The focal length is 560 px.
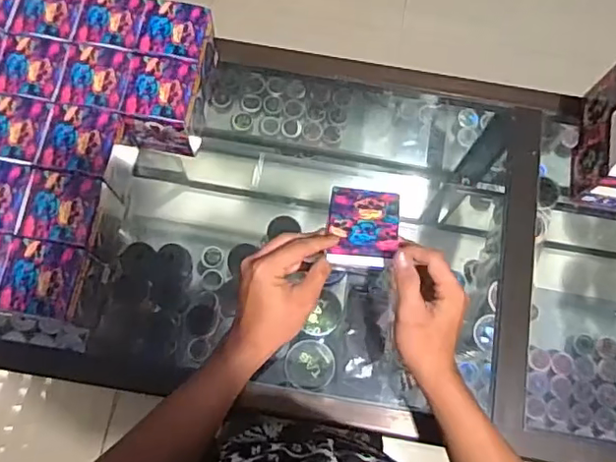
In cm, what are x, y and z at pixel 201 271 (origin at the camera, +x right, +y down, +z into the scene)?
(-22.4, 8.6, 118.2)

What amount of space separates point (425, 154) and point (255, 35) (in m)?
1.02

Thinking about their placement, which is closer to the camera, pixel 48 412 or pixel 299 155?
pixel 299 155

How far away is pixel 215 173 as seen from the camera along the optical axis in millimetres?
1268

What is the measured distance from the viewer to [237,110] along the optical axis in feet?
4.27

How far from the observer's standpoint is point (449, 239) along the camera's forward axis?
1290 millimetres

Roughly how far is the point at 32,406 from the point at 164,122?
6.077 ft

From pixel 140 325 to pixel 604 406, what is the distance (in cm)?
91.2

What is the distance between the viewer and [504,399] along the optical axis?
2.014 feet

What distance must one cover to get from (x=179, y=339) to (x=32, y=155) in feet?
1.26

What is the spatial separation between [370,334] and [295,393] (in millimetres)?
195

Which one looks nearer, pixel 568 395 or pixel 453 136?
pixel 568 395

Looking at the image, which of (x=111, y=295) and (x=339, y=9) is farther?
(x=339, y=9)

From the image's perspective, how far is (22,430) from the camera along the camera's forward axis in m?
2.03

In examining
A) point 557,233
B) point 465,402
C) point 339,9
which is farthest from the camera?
point 339,9

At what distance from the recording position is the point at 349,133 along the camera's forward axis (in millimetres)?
1292

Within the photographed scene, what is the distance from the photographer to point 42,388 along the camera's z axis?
209.1 centimetres

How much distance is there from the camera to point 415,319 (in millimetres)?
525

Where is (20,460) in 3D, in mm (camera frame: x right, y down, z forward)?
(-1029, 822, 2017)

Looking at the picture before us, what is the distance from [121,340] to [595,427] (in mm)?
922

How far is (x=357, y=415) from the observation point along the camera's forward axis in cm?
61.4

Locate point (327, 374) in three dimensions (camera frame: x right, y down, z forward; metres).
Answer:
(0.028, 0.209, 0.823)

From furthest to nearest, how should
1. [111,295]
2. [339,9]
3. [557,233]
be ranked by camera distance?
[339,9] → [557,233] → [111,295]
